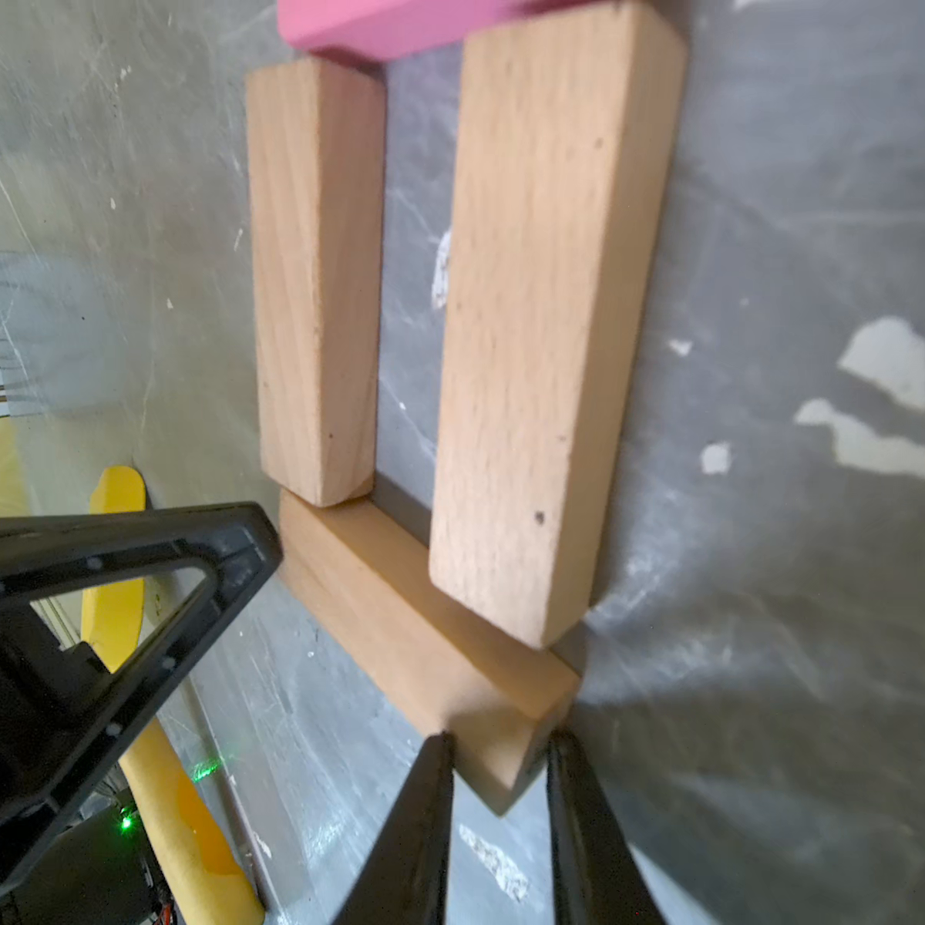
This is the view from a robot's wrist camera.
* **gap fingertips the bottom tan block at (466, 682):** 2 cm
